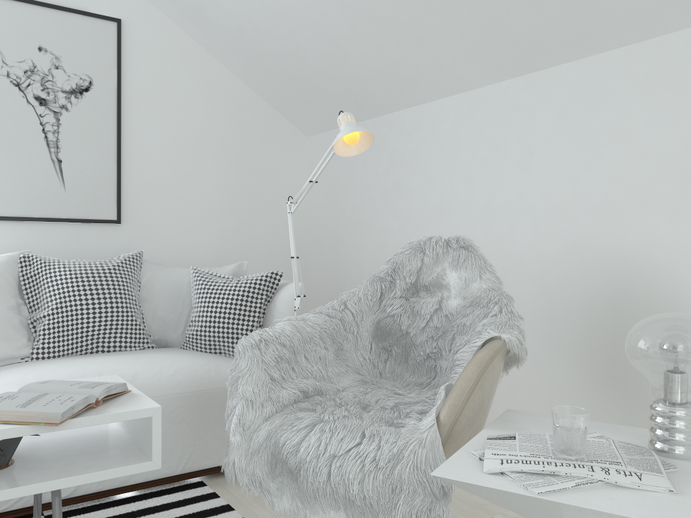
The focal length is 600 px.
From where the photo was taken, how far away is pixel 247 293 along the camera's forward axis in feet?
8.61

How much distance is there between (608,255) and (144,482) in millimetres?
1877

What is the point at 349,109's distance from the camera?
3.27 meters

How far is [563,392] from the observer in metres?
2.27

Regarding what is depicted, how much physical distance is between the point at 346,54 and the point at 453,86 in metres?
0.54

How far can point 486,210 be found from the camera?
8.45 ft

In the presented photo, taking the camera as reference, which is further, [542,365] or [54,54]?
[54,54]

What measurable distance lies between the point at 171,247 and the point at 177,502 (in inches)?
61.1

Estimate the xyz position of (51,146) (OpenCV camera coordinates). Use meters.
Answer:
(-1.45, -0.56, 2.96)

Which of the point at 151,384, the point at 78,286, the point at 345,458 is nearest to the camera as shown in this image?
the point at 345,458

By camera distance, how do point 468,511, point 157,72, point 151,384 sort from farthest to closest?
point 157,72, point 151,384, point 468,511

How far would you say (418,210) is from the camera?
2937 millimetres

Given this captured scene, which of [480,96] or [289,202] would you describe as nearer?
[289,202]

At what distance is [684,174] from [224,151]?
241 cm

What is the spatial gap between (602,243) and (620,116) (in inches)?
17.6

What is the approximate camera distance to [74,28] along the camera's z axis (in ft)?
9.88

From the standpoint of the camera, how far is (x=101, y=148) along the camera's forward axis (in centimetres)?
310

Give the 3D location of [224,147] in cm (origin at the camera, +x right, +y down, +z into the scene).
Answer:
(-71, -65, 349)

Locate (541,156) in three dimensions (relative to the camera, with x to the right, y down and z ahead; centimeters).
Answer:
(77, -40, 234)

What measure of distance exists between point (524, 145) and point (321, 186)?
153cm

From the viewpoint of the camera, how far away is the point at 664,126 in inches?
76.9

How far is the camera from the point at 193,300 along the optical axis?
106 inches

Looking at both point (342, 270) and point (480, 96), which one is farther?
point (342, 270)
